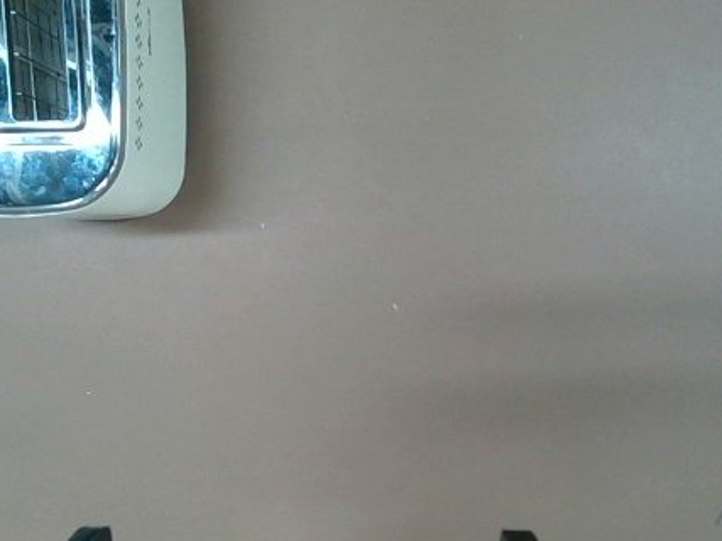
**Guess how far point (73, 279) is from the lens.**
Estimated at 0.586 m.

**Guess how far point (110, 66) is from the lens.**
Estimated at 0.408 m.

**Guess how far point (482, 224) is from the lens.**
Estimated at 0.588 m.

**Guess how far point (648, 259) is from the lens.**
Estimated at 0.592 m.

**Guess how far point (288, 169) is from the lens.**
Estimated at 0.584 m.

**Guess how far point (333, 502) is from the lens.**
Estimated at 0.600 m.

